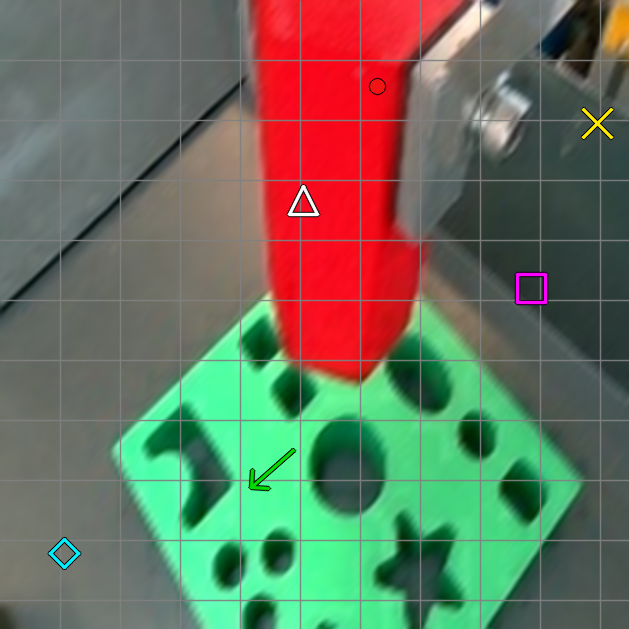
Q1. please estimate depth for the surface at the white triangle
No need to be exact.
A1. Around 130 millimetres

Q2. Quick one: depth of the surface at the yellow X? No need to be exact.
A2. Around 376 millimetres

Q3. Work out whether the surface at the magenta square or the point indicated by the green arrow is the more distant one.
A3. The surface at the magenta square

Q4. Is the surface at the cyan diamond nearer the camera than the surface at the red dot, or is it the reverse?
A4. The surface at the red dot

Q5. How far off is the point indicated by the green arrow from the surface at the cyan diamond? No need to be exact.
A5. Around 153 millimetres

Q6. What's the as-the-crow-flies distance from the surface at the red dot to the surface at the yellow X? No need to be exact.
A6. Around 329 millimetres

